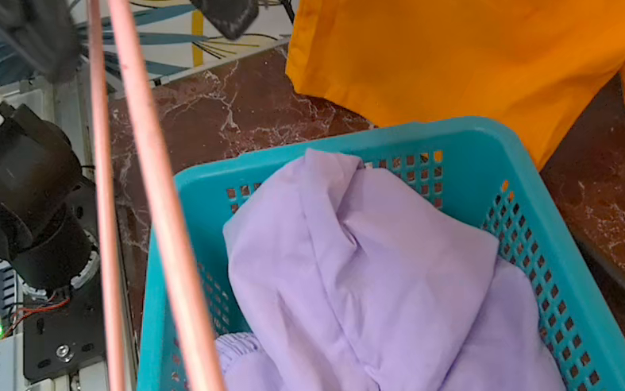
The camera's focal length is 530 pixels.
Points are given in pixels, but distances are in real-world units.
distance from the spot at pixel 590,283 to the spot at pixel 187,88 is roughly 19.3 inches
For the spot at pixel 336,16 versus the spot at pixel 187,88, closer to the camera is the spot at pixel 336,16.
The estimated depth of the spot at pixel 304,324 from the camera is 13.2 inches.
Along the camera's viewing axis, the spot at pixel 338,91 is 22.6 inches out.
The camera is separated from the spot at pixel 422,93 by 20.9 inches.
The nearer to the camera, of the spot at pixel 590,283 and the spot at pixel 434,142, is the spot at pixel 590,283.
